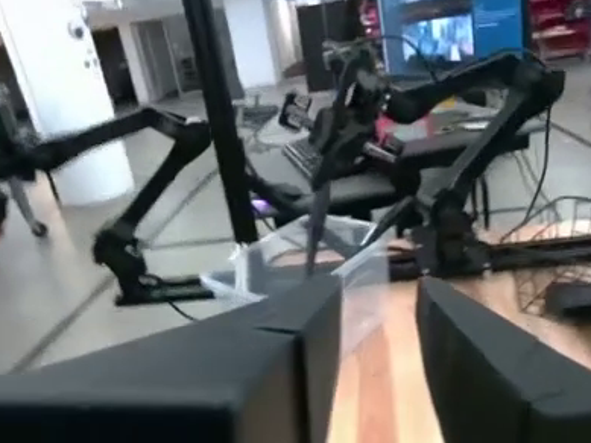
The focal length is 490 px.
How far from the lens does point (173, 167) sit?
89.1cm

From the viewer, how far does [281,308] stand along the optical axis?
0.284 feet

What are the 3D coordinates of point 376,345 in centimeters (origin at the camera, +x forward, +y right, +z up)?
(73.2, 12.1, -18.4)

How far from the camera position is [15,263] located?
3826 millimetres

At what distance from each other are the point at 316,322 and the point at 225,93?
2.484 ft

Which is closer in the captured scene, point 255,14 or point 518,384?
point 518,384

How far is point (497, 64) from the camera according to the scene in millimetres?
769

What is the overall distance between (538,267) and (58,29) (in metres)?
4.422

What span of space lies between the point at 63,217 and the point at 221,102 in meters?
4.373

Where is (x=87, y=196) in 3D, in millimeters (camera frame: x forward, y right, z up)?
(4689, -1904, 232)

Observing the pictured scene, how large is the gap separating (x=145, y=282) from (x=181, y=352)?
972 mm

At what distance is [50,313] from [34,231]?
1.534 metres

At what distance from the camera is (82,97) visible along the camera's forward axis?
14.441ft

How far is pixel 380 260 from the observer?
0.738 metres

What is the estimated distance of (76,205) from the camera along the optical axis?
4.884 meters

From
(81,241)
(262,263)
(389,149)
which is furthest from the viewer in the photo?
(81,241)

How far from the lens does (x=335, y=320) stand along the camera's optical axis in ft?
0.327

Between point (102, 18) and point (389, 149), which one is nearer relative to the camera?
point (389, 149)

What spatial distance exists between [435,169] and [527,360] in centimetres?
116.4

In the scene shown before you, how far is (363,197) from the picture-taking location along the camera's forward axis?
3.901ft

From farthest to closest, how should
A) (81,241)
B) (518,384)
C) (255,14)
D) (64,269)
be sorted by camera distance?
1. (255,14)
2. (81,241)
3. (64,269)
4. (518,384)

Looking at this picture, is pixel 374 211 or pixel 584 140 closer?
pixel 374 211

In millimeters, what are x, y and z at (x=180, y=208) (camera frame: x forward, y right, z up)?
(4365, -988, 113)
